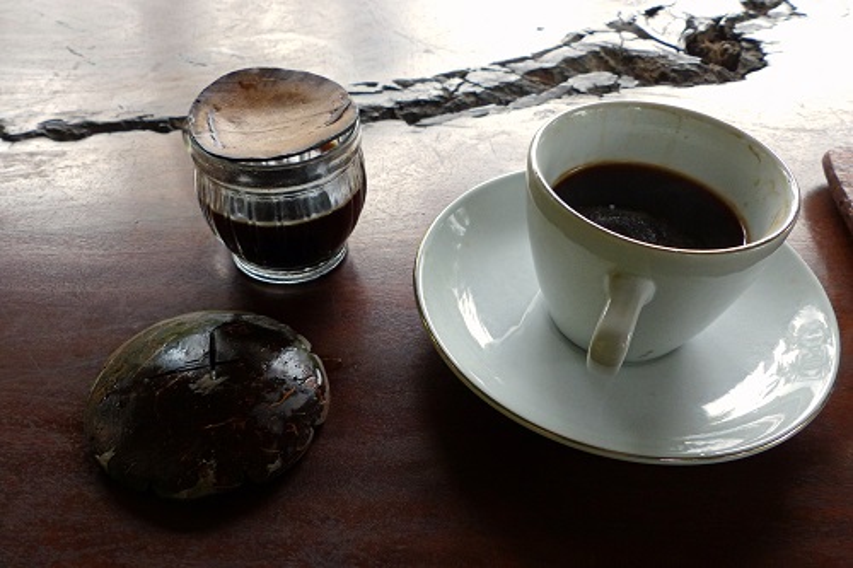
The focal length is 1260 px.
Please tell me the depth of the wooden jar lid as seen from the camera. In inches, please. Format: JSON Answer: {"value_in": 18.3}
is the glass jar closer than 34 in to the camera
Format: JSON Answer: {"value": true}
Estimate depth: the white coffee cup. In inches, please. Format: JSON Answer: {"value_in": 15.8}
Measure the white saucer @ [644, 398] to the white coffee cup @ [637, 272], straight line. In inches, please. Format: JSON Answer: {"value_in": 2.0}
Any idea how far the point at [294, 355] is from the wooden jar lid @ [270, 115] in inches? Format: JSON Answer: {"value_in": 3.6}
